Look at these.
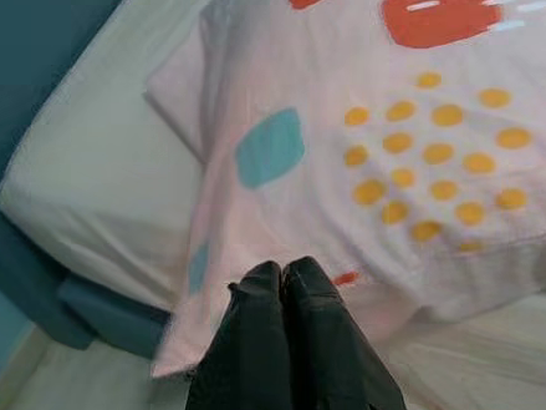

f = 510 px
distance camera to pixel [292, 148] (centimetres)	31.5
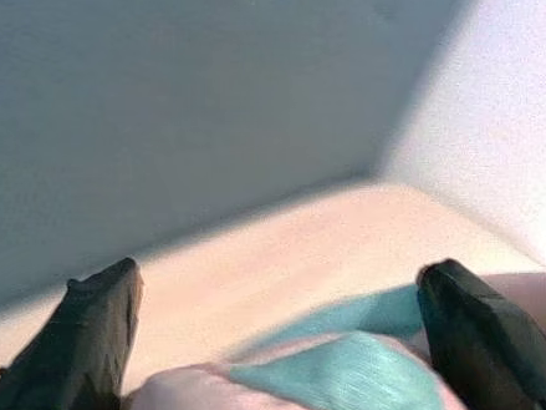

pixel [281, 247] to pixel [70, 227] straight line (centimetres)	25.0
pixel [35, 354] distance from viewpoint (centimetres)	7.1
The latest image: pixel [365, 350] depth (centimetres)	7.4
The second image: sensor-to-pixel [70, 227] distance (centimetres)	36.3
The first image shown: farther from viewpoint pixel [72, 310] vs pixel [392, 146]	pixel [72, 310]
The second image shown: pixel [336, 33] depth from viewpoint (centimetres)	47.1
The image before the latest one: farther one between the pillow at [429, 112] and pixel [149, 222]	pixel [149, 222]
